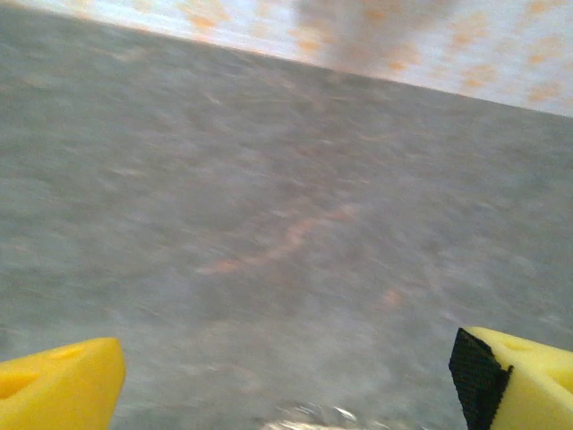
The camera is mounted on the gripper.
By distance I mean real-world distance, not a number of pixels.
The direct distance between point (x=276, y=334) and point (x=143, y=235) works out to 0.142m.
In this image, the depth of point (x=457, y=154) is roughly 0.498m.
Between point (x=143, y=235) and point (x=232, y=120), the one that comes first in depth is point (x=143, y=235).
